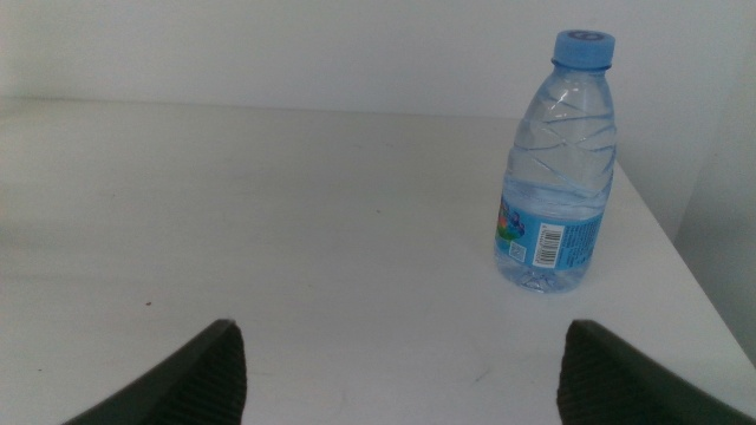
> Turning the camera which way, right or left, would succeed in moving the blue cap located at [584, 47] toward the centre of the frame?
right
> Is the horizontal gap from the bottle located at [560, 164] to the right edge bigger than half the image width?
no
